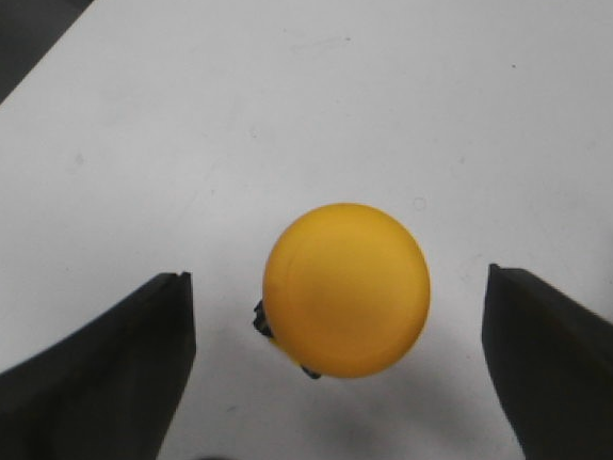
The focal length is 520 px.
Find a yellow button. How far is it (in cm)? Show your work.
Pixel: (345, 300)
Edge pixels: (346, 204), (346, 377)
Apparent span = 377 - 204 = 173 px
Physical span: about 3.9 cm
Distance = focal length * physical span / apparent span = 520 * 3.9 / 173 = 11.7 cm
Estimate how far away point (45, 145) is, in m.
0.192
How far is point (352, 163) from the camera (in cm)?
20.6
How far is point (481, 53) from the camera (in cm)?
22.7
